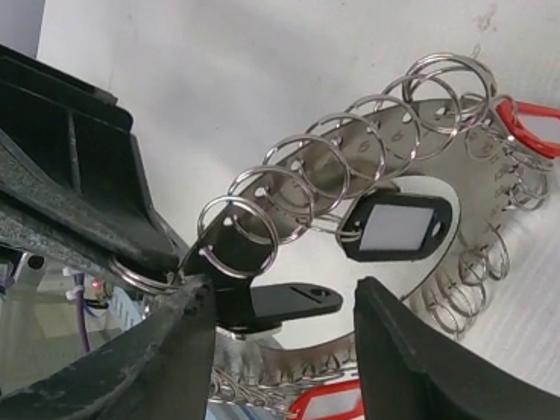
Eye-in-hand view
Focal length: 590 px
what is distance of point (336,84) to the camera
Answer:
12.3 in
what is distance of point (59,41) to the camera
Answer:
24.8 in
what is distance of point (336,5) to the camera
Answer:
12.3 in
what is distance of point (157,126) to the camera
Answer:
18.3 in
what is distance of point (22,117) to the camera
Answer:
7.7 in
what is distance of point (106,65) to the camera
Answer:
21.1 in
